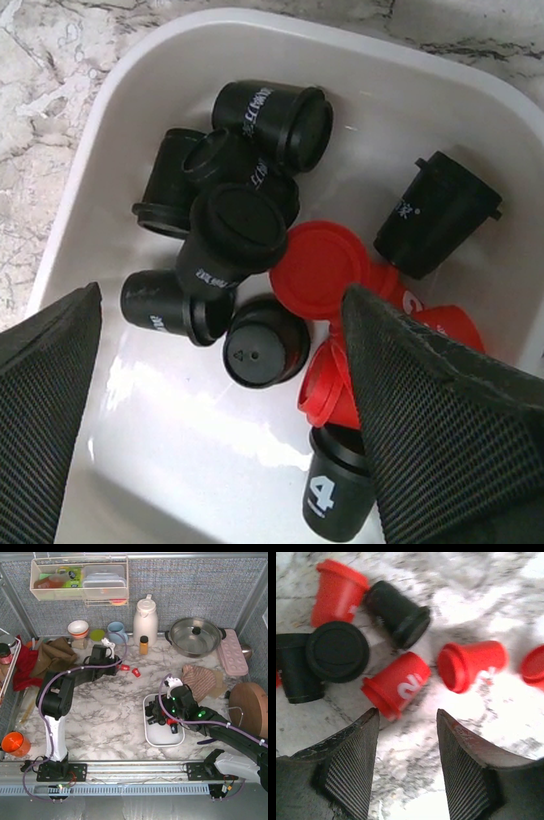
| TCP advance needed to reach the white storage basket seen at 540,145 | 34 mm |
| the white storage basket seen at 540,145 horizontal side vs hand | right |
